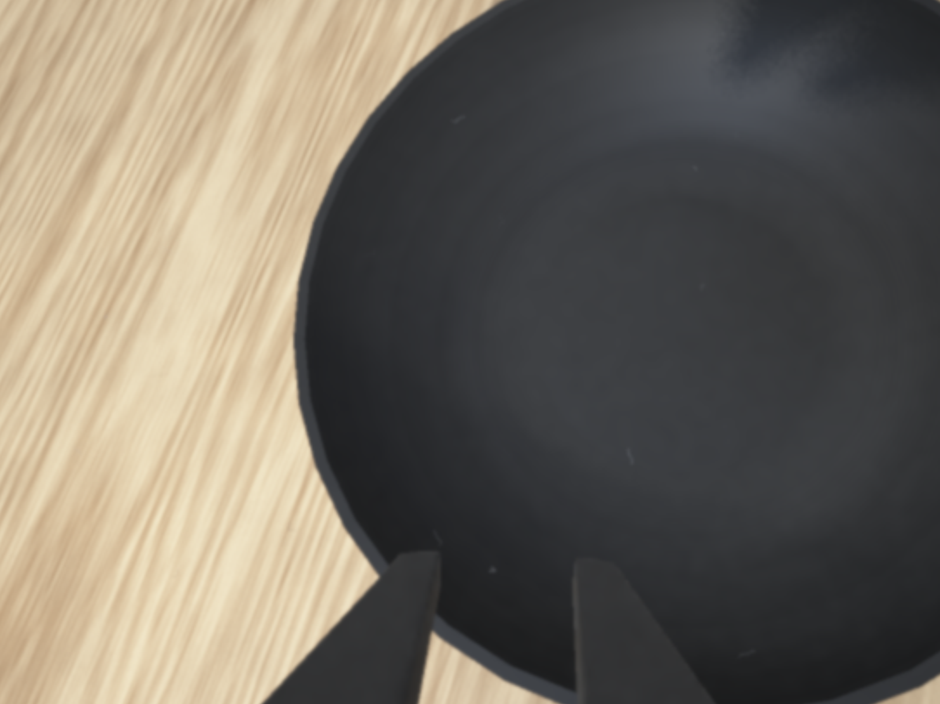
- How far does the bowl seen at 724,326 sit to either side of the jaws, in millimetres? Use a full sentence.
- For the fingers to line up with the bowl seen at 724,326, the hand should shift 50 mm right.
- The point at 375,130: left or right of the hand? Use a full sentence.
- Compared with the jaws, the point at 375,130 is off to the left.
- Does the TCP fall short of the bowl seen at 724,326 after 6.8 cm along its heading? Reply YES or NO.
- YES.
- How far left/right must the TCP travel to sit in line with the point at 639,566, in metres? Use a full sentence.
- The side offset from the fingertips to the point at 639,566 works out to 0.026 m right.
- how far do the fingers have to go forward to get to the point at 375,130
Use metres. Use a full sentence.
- To be level with the point at 375,130, the gripper must still advance 0.126 m.
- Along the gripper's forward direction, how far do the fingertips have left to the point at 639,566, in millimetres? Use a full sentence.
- The along-axis distance from the fingertips to the point at 639,566 works out to 74 mm.
